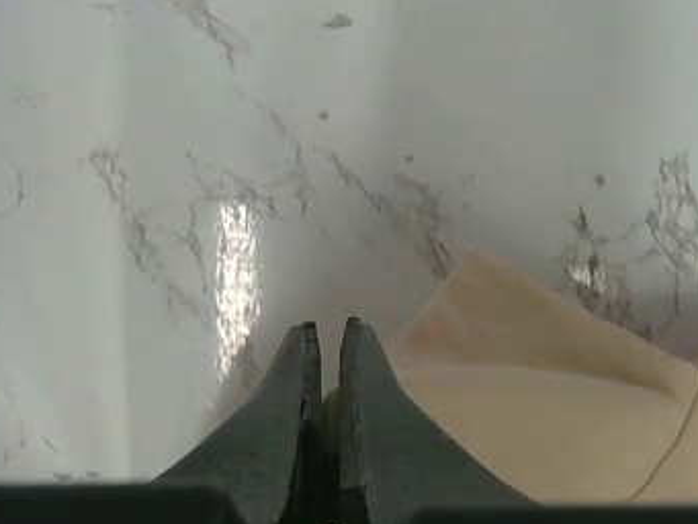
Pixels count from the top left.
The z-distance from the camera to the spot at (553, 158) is 33 cm.
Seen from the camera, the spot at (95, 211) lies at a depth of 34 cm.
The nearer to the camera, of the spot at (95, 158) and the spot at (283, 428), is the spot at (283, 428).
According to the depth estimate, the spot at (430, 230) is 34 cm from the camera.
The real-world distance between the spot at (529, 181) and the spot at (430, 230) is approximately 5 cm.
